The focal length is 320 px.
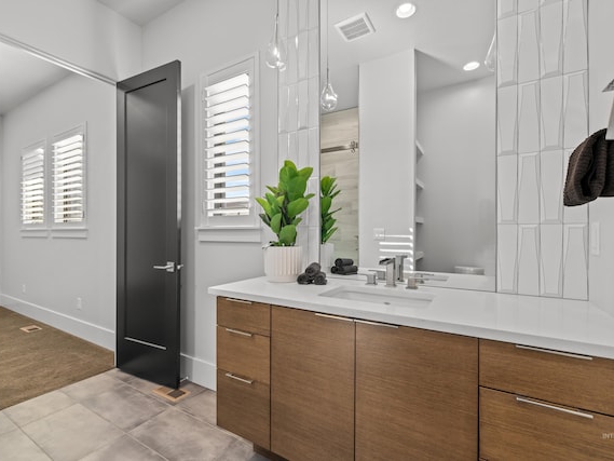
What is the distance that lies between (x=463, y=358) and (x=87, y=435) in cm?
214

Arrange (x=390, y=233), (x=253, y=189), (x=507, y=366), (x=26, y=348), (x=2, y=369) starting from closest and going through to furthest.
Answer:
(x=507, y=366)
(x=390, y=233)
(x=253, y=189)
(x=2, y=369)
(x=26, y=348)

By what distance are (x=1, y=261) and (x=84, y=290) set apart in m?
2.87

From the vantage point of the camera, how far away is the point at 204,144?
2553 mm

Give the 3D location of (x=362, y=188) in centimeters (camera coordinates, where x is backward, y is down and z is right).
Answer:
(-191, -25, 33)

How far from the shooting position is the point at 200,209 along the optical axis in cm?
259

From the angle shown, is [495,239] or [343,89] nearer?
[495,239]

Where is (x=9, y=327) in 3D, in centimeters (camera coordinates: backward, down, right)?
(-396, 117, -357)

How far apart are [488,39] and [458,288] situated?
1.24 meters

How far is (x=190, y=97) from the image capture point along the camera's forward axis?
2.65 m

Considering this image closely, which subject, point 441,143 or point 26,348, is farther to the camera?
point 26,348

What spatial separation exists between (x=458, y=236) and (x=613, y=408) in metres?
0.91

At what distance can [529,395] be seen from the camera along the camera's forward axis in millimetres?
936

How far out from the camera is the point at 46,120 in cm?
418

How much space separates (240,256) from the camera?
238 centimetres

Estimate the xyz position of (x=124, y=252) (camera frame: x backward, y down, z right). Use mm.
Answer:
(-2806, 184, -1562)

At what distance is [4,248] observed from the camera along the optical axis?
5055mm

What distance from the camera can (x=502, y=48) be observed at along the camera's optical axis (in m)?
1.53

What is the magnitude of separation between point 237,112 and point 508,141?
5.74 ft

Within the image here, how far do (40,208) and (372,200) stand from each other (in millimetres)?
4491

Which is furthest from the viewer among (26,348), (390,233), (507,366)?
(26,348)

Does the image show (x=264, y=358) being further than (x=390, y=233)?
No

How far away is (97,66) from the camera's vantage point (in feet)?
8.94
